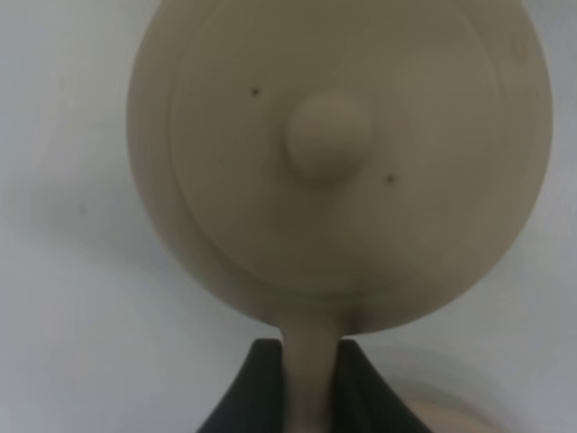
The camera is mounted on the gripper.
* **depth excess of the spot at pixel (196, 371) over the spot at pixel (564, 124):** 6.3 cm
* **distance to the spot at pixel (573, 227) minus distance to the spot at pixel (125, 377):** -6.5 cm
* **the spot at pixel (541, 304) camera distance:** 18.5 cm
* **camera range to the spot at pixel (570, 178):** 17.1 cm
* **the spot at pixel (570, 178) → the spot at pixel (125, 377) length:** 19.1 cm
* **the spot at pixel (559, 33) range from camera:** 16.1 cm
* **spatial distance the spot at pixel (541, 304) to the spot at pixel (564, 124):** 6.0 cm
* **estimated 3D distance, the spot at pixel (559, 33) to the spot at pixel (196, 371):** 18.0 cm
